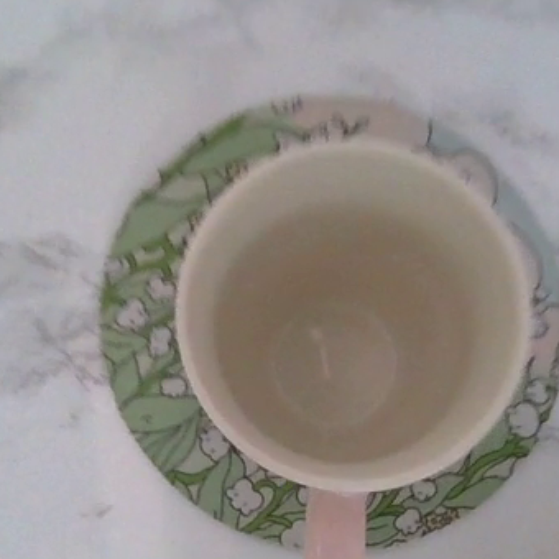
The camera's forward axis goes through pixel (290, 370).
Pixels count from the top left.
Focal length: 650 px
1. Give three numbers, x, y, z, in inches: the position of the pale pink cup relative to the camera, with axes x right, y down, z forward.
(1.0, -0.8, 9.9)
